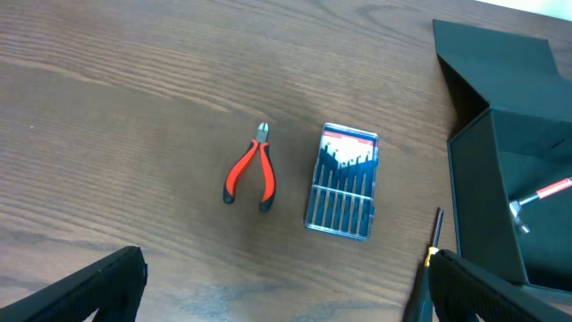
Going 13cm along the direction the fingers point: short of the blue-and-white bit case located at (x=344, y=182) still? Yes
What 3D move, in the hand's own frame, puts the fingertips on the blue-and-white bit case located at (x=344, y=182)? You'd move 6.5cm to the right, 9.7cm down and 21.8cm forward.
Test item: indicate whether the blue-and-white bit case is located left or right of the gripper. The blue-and-white bit case? right.
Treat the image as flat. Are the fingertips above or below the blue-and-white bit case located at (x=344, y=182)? The fingertips appear below the blue-and-white bit case located at (x=344, y=182) in the image.
